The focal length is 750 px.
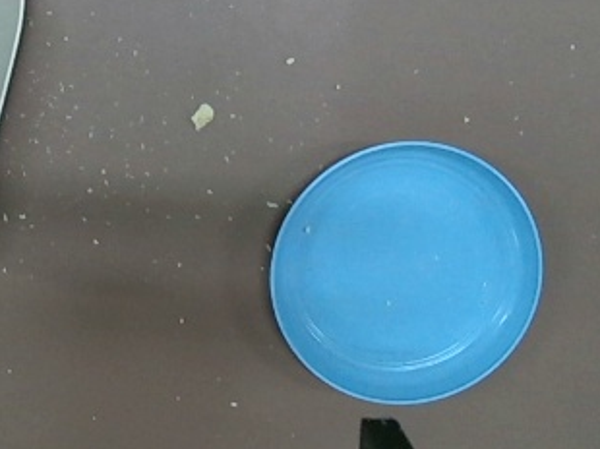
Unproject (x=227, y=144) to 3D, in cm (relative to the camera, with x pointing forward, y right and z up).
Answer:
(54.7, -5.4, 5.9)

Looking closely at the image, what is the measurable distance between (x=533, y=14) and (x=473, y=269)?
0.191 metres

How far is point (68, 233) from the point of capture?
0.547 metres

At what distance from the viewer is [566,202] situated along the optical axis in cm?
59.1

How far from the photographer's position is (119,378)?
0.578 m

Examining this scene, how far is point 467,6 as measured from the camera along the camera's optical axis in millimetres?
548

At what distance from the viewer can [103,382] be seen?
577 millimetres

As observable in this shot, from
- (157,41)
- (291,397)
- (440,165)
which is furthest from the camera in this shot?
(291,397)

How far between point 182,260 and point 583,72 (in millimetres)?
324

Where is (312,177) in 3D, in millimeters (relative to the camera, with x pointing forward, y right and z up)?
(561, 8, 36)

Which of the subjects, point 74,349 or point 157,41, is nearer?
point 157,41

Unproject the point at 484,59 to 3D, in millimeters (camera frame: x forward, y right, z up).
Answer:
(558, 132, 121)

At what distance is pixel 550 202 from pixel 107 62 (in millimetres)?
344

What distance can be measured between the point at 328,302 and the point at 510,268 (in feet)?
0.445

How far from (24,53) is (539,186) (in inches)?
15.42

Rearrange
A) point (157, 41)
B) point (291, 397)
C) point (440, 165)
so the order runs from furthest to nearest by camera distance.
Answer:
1. point (291, 397)
2. point (440, 165)
3. point (157, 41)

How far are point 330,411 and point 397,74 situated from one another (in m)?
0.263

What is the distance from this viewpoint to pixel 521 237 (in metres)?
0.575

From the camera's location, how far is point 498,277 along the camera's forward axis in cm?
58.8

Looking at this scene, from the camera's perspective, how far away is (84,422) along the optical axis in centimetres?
58.3

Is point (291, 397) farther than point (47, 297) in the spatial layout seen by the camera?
Yes

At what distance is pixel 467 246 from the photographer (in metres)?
0.584

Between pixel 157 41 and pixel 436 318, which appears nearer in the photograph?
pixel 157 41
